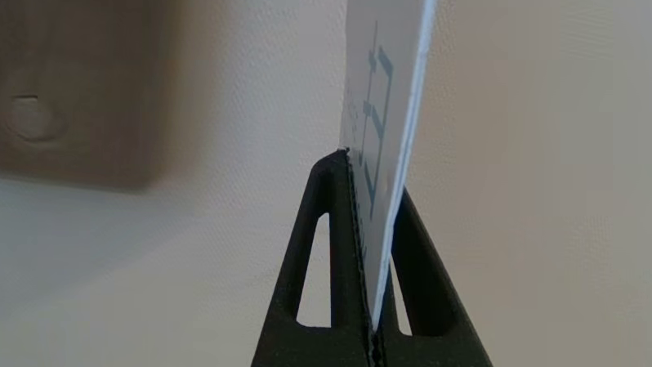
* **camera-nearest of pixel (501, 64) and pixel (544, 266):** Pixel (501, 64)
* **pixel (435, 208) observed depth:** 18.1 centimetres
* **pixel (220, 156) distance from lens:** 17.9 centimetres
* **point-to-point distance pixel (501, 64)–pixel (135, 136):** 12.0 centimetres
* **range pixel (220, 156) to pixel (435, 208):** 7.6 centimetres
